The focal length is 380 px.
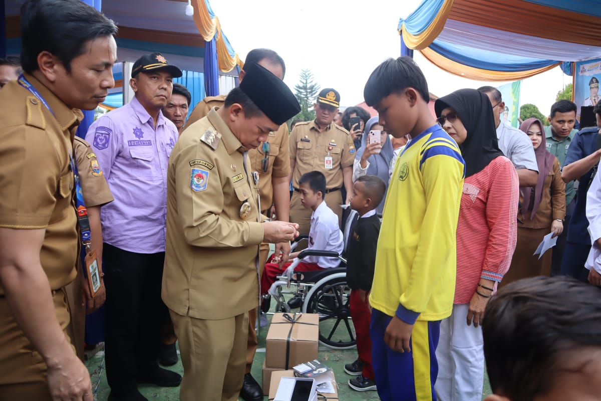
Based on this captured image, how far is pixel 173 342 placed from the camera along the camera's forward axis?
9.05 feet

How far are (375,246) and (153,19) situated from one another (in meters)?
6.98

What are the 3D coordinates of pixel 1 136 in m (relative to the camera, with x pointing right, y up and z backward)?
(-0.70, 0.15, -0.90)

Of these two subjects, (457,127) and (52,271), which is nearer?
(52,271)

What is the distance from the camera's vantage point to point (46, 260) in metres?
1.05

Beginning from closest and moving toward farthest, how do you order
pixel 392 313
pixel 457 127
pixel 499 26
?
pixel 392 313
pixel 457 127
pixel 499 26

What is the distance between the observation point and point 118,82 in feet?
44.2

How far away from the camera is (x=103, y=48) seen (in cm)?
114

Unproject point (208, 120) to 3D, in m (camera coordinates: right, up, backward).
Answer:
(-0.42, 0.37, -1.74)

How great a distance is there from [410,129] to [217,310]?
1129mm

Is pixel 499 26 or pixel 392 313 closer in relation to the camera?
pixel 392 313

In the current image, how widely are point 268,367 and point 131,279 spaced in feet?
3.28

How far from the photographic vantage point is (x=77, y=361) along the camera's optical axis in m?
1.00

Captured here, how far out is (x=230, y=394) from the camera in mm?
1957

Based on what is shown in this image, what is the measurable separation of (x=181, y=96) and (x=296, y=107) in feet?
6.06

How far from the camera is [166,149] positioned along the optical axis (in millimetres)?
2264

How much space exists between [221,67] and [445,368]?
8.10 metres

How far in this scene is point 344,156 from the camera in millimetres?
4312

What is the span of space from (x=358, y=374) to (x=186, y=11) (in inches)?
221

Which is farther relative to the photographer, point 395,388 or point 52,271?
point 395,388

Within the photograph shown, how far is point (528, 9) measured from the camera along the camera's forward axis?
667cm

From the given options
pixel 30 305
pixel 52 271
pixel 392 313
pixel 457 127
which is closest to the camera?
pixel 30 305

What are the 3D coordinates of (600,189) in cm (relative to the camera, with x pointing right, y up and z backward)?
(169, 6, -214)
